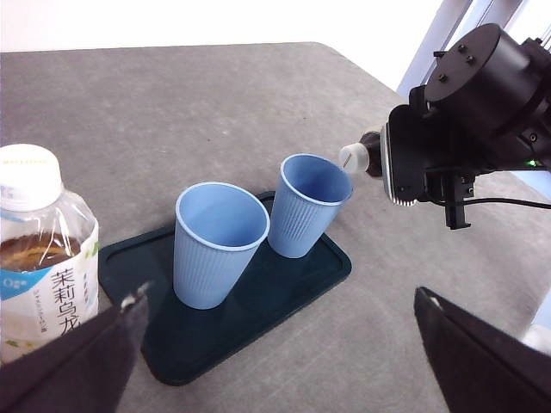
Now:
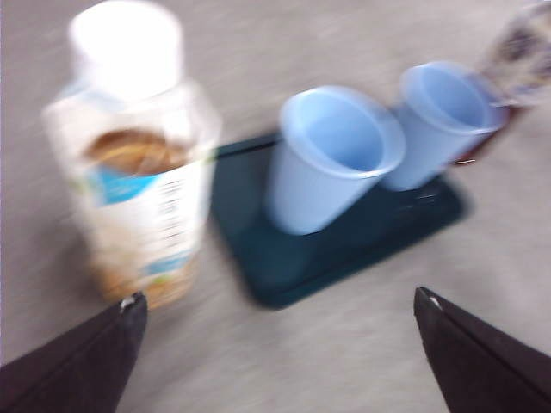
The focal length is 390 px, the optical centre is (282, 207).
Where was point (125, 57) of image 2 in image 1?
[17, 183]
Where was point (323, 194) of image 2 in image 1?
[213, 268]
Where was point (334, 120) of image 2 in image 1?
[220, 205]
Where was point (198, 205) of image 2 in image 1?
[91, 290]
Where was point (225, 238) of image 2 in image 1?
hidden
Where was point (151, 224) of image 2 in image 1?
[47, 312]
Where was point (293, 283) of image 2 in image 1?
[198, 356]
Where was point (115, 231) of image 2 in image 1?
[14, 322]
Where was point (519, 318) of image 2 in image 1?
[402, 356]
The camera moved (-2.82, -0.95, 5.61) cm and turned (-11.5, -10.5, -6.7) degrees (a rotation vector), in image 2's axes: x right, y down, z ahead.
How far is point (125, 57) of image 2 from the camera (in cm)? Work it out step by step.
In image 1: (17, 183)
Lens distortion: small
Without the rotation = (17, 183) rotated by (11.5, 10.5, 6.7) degrees = (112, 83)
Shift in y = 83 - 57 = 26 px
Pixels from centre = 83 - 207 = -124 px
Depth = (focal length * move down - pixels from centre * move ahead) / shift = (390 * (-0.95) - (-124) * 5.61) / 26 = (-370.5 - (-695.64)) / 26 = 325.14 / 26 = 12.5 cm
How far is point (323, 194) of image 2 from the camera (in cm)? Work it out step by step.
In image 1: (213, 268)
Lens distortion: small
Without the rotation = (213, 268) rotated by (11.5, 10.5, 6.7) degrees = (284, 185)
Shift in x = 284 - 323 = -39 px
Pixels from centre = 284 - 282 = 2 px
Depth = (focal length * move right - pixels from centre * move ahead) / shift = (390 * (-2.82) - 2 * 5.61) / (-39) = (-1099.8 - 11.22) / (-39) = -1111.02 / (-39) = 28.5 cm
